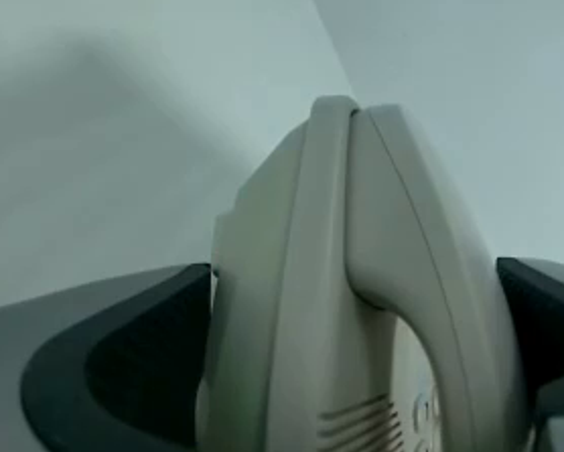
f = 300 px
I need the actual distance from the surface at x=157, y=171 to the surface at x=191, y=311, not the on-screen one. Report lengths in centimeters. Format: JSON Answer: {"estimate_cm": 7.7}
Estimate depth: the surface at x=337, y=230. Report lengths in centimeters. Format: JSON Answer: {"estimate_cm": 10.0}
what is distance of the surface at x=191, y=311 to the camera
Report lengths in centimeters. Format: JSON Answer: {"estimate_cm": 11.6}
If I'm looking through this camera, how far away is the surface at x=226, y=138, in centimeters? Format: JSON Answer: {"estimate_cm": 21.2}
